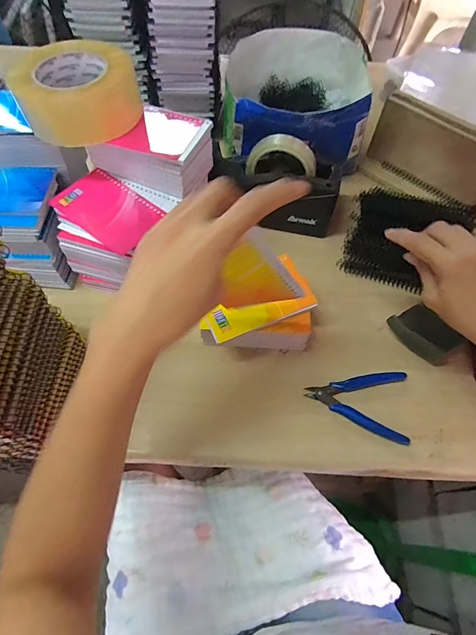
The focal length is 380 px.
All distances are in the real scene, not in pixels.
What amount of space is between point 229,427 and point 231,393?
1.56 inches

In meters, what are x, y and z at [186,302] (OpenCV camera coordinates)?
(-0.034, -0.010, 0.251)

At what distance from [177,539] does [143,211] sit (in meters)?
0.448

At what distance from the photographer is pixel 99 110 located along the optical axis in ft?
1.395

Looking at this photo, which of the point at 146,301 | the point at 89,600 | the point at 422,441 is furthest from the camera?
the point at 422,441

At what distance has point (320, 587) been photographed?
1.546 feet

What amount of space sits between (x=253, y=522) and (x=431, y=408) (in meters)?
0.300

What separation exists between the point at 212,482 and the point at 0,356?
423 millimetres

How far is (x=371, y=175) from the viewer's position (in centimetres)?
65.5

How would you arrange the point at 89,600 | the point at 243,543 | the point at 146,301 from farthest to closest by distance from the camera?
the point at 243,543 > the point at 89,600 > the point at 146,301

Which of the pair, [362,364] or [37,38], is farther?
[37,38]

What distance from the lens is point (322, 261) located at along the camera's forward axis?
554mm

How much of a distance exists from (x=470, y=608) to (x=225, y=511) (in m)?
0.583

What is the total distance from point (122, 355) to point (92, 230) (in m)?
0.251

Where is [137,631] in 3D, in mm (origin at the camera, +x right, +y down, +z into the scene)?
(-123, 387, 464)

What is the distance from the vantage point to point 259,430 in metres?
0.446

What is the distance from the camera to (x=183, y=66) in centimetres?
57.2

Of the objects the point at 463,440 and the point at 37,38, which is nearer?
the point at 463,440

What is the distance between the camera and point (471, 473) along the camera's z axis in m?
0.417

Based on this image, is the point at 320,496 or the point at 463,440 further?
the point at 320,496

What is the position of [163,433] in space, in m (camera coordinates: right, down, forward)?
(-0.086, 0.135, 0.438)

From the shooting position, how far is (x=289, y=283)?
0.344 meters

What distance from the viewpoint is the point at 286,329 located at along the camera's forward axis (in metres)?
0.451
